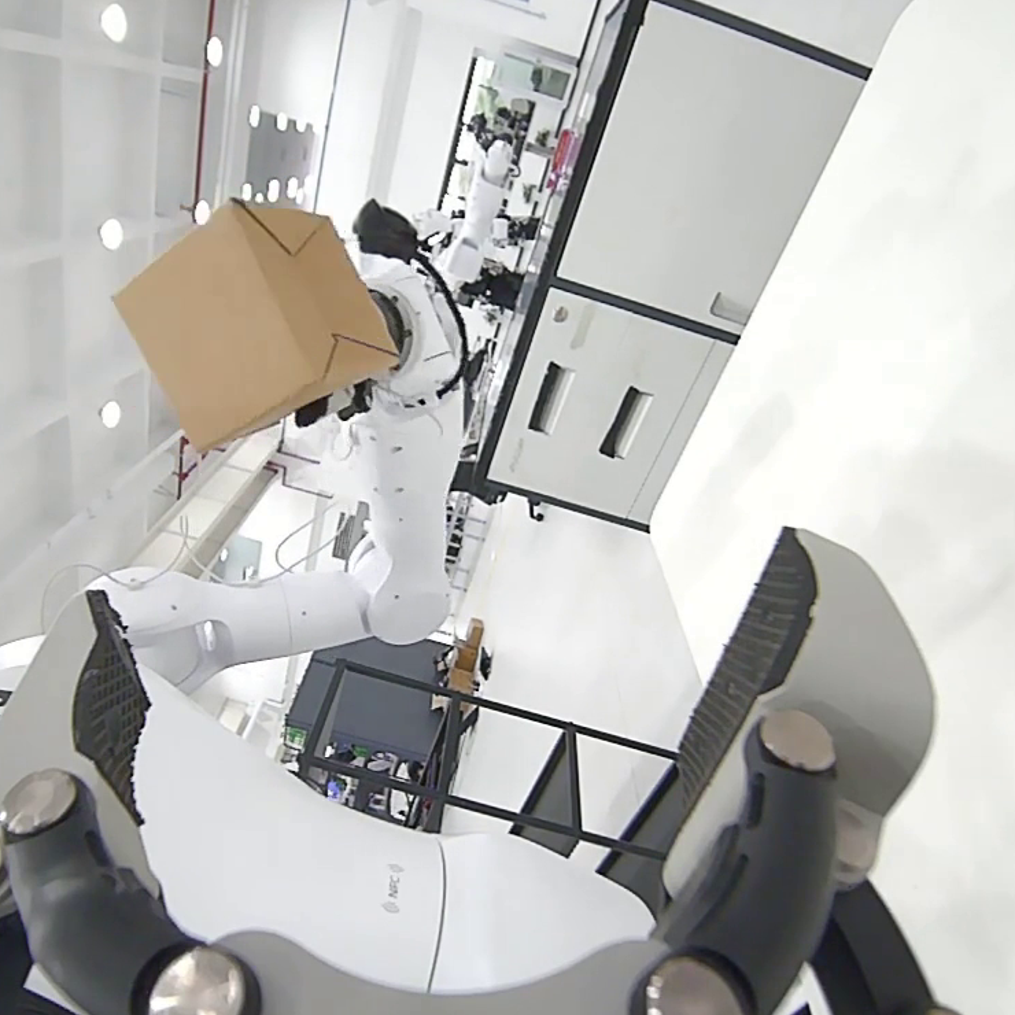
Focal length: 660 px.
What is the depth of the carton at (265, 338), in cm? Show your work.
Real size ≈ 8.3 cm
Edges: (195, 228), (307, 404)
Size in pixels = √((307 - 195)² + (404 - 228)²) = 209 px
Distance = focal length · real size / size in pixels = 660 · 8.3 / 209 = 26.2 cm
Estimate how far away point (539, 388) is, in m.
1.082
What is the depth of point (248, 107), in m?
5.838
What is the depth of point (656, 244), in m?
0.943
